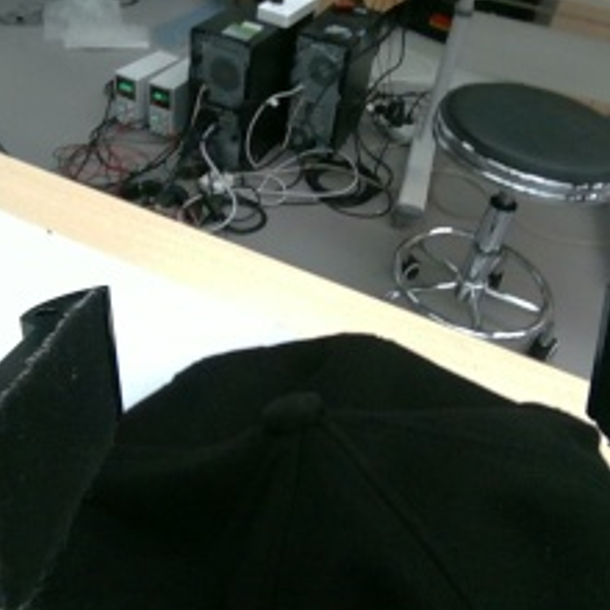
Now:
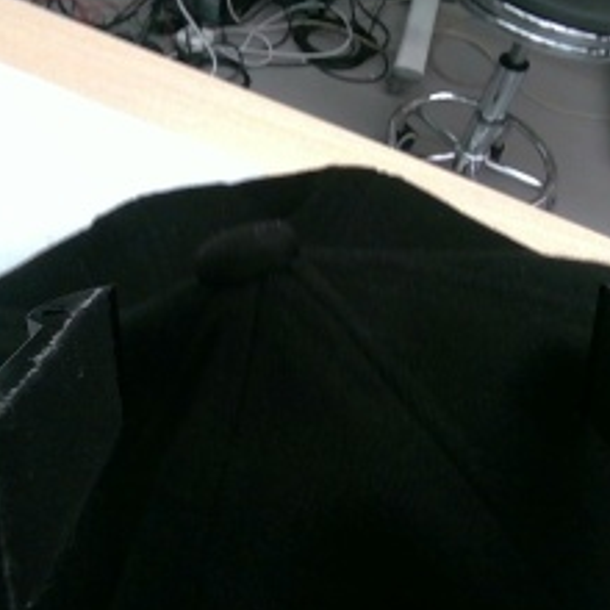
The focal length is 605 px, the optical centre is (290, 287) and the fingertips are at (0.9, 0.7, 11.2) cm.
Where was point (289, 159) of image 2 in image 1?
[309, 314]
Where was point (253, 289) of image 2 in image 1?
[298, 436]
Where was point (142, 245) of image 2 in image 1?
[213, 397]
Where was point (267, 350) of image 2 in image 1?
[303, 474]
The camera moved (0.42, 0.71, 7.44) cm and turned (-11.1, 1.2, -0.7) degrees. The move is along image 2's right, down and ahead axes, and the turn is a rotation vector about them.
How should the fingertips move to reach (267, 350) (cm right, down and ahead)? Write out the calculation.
Same point in image 1: (303, 474)
Lens distortion: small
Corrected for the turn = (303, 474) rotated by (11.1, -1.2, 0.7) degrees = (289, 351)
Parallax in x = 289 - 267 = 22 px
Pixels from centre = 289 - 290 = -1 px
Depth = (focal length × move right - pixels from centre × move ahead) / parallax = (605 × 0.42 - (-1) × 7.44) / 22 = (254.1 - (-7.44)) / 22 = 261.54 / 22 = 11.9 cm
Right of the camera = (x - centre x) × depth / focal length = (267 - 290) × 11.9 / 605 = -0.5 cm
Down from the camera = (y - centre y) × depth / focal length = (350 - 287) × 11.9 / 605 = 1.2 cm
From the fingertips = (right, down, depth) - fingertips = (-0.5, 1.2, 11.9) - (0.9, 0.7, 11.2) = (-1.4, 0.5, 0.7) cm
Is that point where the fingertips would close? yes
